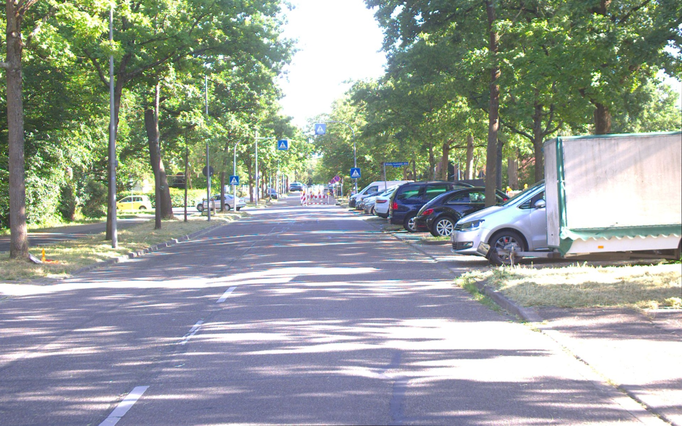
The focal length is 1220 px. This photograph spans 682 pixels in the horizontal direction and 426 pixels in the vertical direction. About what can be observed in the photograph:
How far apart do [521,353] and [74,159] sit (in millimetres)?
45490

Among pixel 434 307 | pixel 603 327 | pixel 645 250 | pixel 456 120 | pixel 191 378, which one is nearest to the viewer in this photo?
pixel 191 378

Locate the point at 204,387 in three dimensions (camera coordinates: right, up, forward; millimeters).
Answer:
(-1085, -1439, 9844)

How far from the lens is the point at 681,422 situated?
321 inches

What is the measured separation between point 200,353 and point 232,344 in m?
0.58

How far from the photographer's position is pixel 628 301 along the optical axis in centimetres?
1464

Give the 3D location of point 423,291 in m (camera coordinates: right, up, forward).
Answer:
(1.27, -1.24, 18.30)

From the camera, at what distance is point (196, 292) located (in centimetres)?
1964

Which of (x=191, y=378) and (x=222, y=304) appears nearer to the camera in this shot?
(x=191, y=378)

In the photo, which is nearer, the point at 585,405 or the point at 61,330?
the point at 585,405

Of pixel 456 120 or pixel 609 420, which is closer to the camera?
pixel 609 420

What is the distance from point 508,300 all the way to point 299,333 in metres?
3.89

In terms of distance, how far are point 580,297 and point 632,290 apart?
106cm

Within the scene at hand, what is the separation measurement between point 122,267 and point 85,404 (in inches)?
751

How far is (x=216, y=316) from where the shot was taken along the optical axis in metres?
15.7

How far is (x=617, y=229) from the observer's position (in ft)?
65.7

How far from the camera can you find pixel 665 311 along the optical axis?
46.0 ft

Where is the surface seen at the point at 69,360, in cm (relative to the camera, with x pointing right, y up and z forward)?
(-262, -147, 1186)

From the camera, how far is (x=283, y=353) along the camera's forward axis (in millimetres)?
11590

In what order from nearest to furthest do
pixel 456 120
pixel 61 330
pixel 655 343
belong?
pixel 655 343 → pixel 61 330 → pixel 456 120

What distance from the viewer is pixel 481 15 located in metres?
33.9

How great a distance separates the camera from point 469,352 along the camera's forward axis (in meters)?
11.6

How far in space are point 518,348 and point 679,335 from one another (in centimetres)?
194
